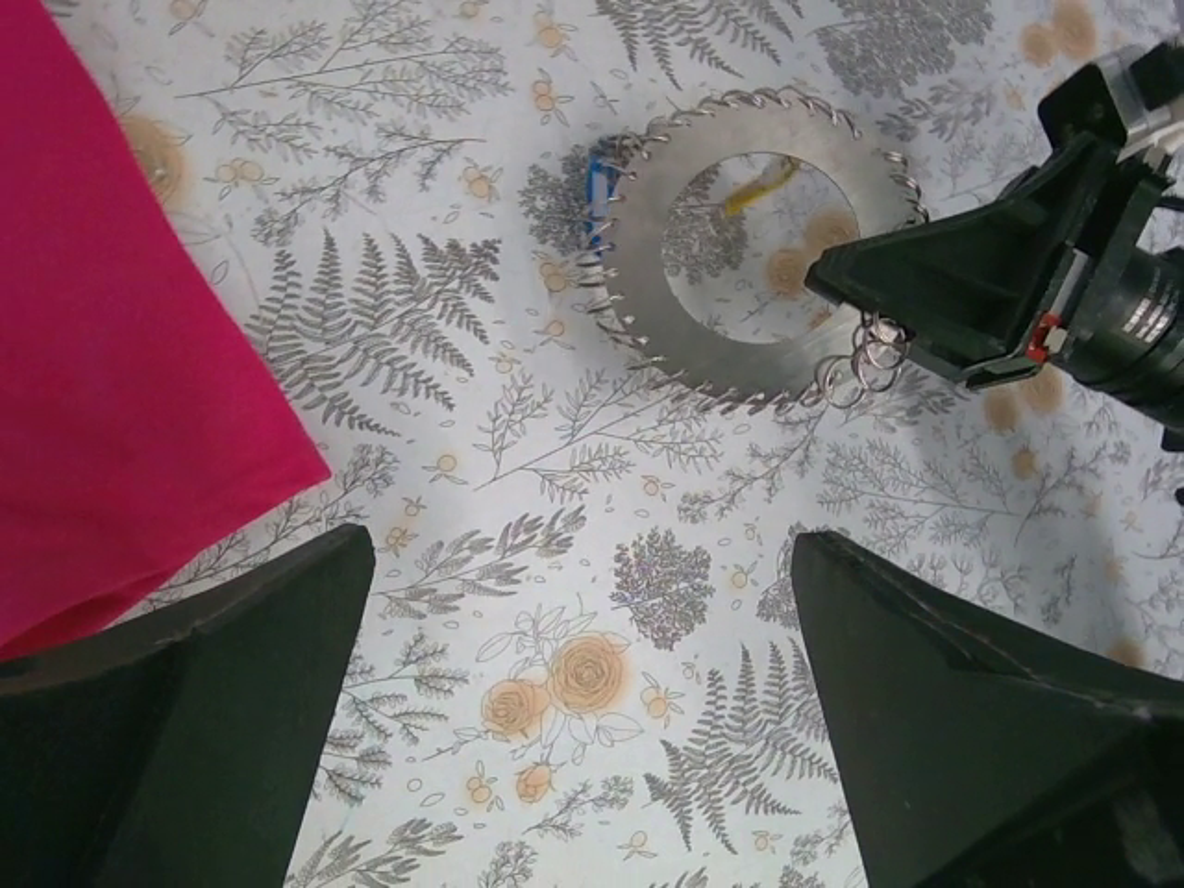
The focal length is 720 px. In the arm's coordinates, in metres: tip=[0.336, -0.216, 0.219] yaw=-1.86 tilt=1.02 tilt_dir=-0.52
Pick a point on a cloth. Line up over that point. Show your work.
Cloth: at (150, 435)
Where the gripper would land: (430, 533)
Offset right in the image ≈ -0.115 m
Offset up in the image ≈ 0.038 m
Image right, in the arm's axes = (cos(yaw), sin(yaw)) = (cos(-1.86), sin(-1.86)) = (-0.285, -0.958)
Image up, in the arm's axes = (-sin(yaw), cos(yaw)) = (0.958, -0.285)
Move = offset right × image right + offset up × image up = -0.115 × (-0.285, -0.958) + 0.038 × (0.958, -0.285) = (0.069, 0.099) m
Goal = tip + move = (0.336, -0.216) + (0.069, 0.099) = (0.405, -0.117) m
Length of the move = √(0.069² + 0.099²) = 0.121 m
Lined up before moving (within 0.02 m)? 0.121 ≥ 0.02, so no
